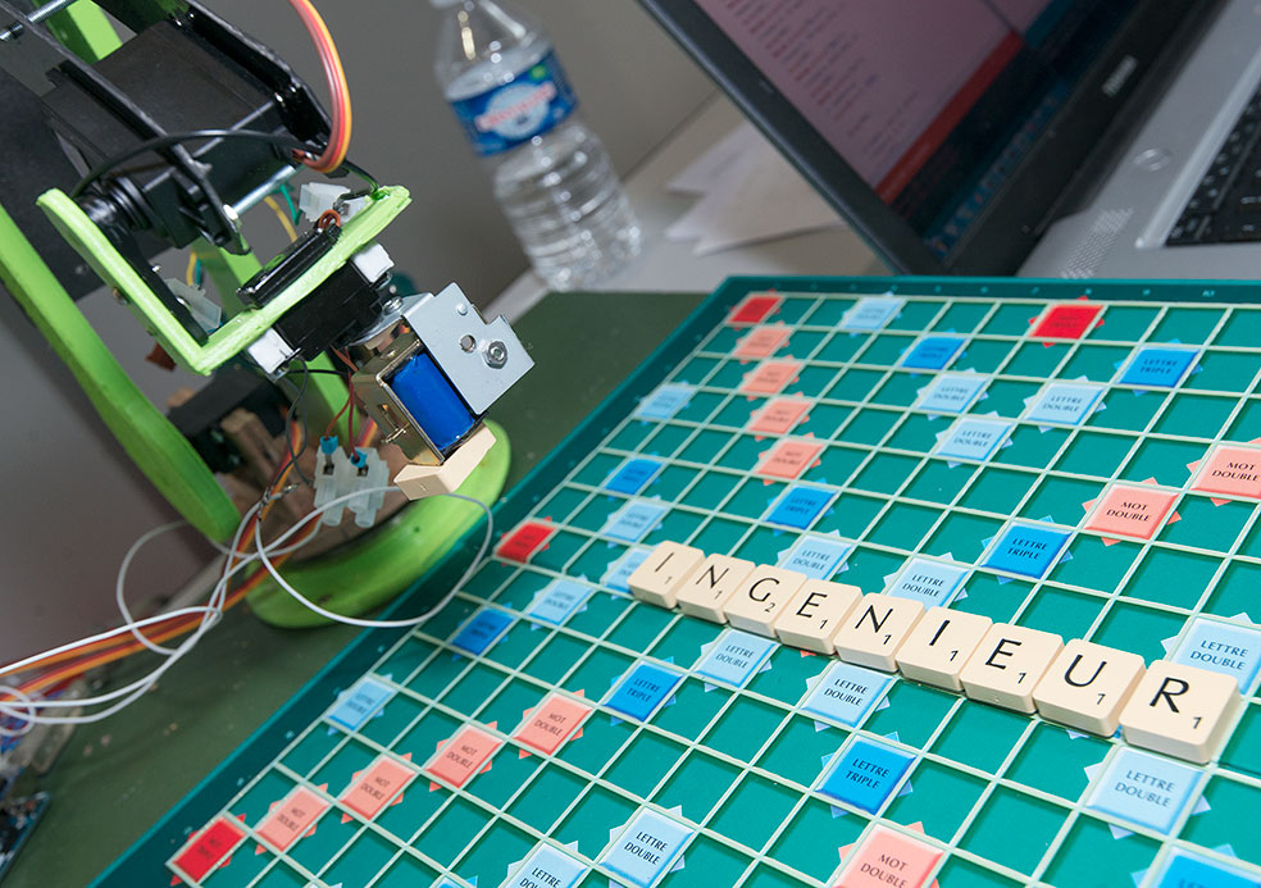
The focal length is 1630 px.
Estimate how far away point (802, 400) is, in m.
0.655
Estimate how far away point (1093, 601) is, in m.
0.508
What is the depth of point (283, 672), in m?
0.667
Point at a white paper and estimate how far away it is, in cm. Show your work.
Pixel: (746, 196)
Endpoints: (668, 186), (834, 210)
Apparent size = sqrt((834 - 668)^2 + (210 - 186)^2) = 168 px
Actual size ≈ 9.0 cm
Depth = focal length * actual size / apparent size = 1630 * 9.0 / 168 = 87.3 cm
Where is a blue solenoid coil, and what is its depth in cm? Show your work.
Pixel: (432, 401)
Endpoints: (406, 363), (459, 440)
Apparent size = sqrt((459 - 406)^2 + (440 - 363)^2) = 93 px
Actual size ≈ 2.9 cm
Depth = focal length * actual size / apparent size = 1630 * 2.9 / 93 = 50.8 cm
